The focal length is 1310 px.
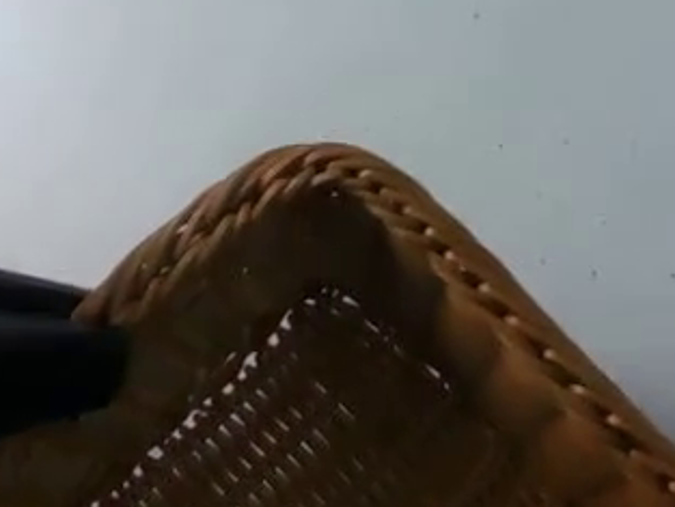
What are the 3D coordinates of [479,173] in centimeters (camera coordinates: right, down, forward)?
(5.0, -2.8, 45.7)

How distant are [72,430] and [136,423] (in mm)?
26

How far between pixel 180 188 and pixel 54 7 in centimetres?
9.0

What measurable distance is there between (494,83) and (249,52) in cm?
9.2

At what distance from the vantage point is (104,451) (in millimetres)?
420

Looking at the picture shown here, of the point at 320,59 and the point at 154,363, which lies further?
the point at 320,59

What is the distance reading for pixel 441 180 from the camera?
460 mm

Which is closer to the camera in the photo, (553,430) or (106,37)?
(553,430)

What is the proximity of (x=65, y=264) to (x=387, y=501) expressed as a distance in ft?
0.48

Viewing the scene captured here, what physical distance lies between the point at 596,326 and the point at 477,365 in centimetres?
5.7

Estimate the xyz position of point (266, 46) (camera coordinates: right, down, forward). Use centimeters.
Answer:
(-2.6, -7.6, 48.3)

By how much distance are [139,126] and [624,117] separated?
0.18 metres

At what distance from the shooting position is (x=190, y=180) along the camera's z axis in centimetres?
47.7

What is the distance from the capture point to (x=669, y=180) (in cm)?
44.3

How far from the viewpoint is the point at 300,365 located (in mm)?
438

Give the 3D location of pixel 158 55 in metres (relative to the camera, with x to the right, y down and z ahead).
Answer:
(-0.066, -0.074, 0.491)

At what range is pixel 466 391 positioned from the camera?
0.42 m

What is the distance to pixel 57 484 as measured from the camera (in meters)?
0.41

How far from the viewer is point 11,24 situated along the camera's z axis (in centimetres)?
50.5

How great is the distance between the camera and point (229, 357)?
0.43 metres
